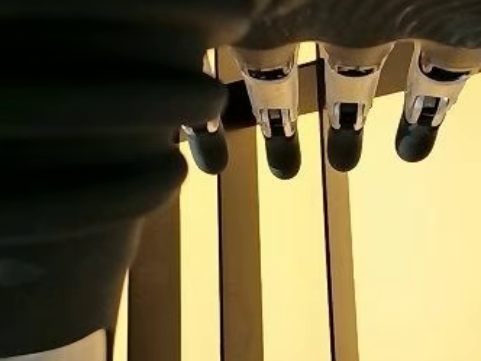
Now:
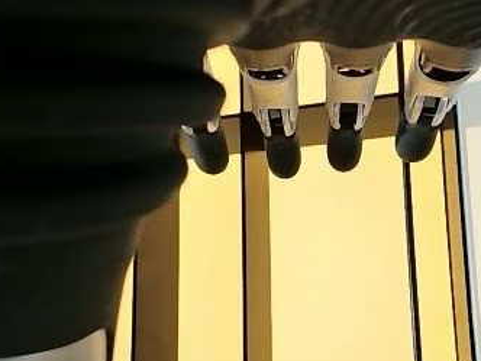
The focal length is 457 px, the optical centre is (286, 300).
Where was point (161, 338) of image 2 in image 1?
[247, 303]
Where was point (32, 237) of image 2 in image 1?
on the gripper
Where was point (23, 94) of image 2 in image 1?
on the gripper
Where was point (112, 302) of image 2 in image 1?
on the gripper
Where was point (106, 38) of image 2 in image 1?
on the gripper
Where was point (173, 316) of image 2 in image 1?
[257, 281]
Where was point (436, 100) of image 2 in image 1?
on the gripper
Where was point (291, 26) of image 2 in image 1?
on the gripper
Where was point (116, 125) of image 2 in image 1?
on the gripper
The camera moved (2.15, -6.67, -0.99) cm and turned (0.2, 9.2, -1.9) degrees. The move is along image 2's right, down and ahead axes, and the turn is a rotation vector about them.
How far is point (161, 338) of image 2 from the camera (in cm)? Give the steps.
Match in image 1: (247, 303)
Lens distortion: small
Corrected for the turn = (247, 303) rotated by (-0.2, -9.2, 1.9) degrees = (171, 302)
Disparity in y = 302 - 338 = -36 px
Pixels from centre = 302 - 300 = 2 px
Depth = (focal length * move down - pixels from centre * move ahead) / disparity = (457 * (-6.67) - 2 * (-0.99)) / (-36) = (-3048.19 - (-1.98)) / (-36) = -3046.21 / (-36) = 84.6 cm
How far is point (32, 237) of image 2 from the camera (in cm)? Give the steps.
Match in image 1: it moves with the camera, so can't triangulate
Depth by eye ~ 5.7 cm
